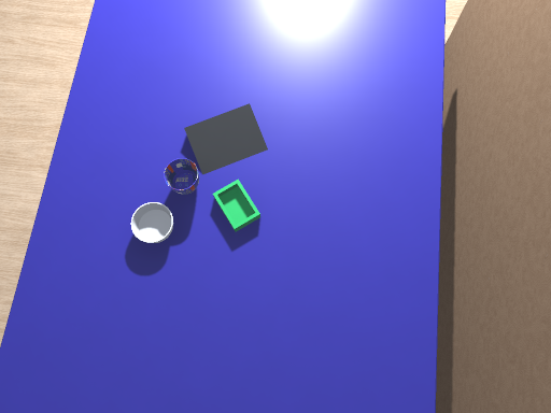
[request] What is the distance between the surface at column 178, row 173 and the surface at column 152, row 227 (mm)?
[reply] 108 mm.
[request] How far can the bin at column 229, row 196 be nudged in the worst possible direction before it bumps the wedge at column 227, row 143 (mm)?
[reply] 41 mm.
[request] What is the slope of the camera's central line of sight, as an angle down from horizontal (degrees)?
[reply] 73 deg.
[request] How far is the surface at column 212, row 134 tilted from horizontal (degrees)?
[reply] 16 deg.
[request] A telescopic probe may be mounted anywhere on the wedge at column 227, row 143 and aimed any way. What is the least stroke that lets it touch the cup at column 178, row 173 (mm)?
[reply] 14 mm.
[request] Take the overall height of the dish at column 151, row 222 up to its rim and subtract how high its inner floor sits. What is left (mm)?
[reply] 24 mm.
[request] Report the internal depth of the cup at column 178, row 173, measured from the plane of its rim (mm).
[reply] 48 mm.
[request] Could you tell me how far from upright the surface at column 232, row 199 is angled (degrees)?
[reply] 90 deg.
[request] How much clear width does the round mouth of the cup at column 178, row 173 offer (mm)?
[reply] 57 mm.
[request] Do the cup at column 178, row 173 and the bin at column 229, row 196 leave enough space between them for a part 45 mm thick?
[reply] No.
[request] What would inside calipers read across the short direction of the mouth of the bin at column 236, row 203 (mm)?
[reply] 41 mm.
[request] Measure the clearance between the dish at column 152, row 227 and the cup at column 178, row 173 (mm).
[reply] 30 mm.
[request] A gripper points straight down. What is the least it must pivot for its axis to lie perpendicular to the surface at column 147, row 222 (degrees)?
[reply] 0 deg.
